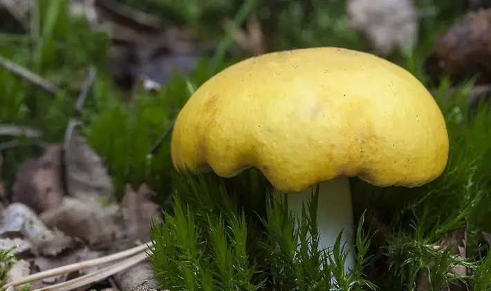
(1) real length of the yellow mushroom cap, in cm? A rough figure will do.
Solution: 7
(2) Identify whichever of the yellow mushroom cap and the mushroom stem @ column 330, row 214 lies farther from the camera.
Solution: mushroom stem
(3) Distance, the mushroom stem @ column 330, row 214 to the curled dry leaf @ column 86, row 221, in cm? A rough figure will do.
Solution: 8
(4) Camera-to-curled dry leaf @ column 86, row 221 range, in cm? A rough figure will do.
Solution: 24
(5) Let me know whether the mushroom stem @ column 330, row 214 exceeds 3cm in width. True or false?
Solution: False
